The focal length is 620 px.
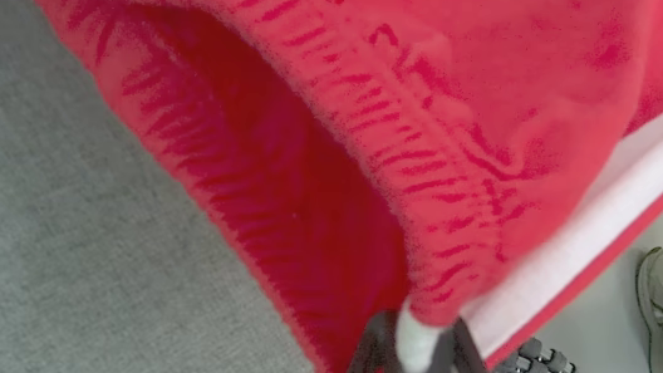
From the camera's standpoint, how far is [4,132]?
0.159 metres

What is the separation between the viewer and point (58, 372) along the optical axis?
0.165 meters

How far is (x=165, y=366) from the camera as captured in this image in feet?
0.597

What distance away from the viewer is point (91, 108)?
0.171 m

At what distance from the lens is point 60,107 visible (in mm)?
166

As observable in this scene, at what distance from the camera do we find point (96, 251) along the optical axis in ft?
0.558

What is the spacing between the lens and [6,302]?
15.8cm
